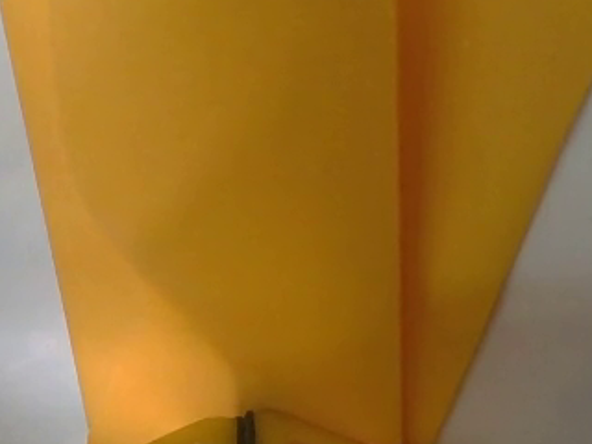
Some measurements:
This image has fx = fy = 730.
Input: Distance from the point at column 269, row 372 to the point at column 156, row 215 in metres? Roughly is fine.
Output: 0.02 m.
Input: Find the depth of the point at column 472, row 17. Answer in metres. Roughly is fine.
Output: 0.06 m.
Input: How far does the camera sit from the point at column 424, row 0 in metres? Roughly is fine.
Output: 0.06 m.
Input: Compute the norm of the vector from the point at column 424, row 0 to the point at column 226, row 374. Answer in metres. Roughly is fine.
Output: 0.05 m.
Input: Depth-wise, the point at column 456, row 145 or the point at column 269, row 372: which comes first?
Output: The point at column 456, row 145.
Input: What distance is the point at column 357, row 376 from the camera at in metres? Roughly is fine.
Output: 0.08 m.
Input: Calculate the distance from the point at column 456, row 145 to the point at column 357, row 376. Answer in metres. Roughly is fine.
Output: 0.03 m.
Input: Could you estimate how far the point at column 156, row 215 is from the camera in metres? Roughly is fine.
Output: 0.09 m.
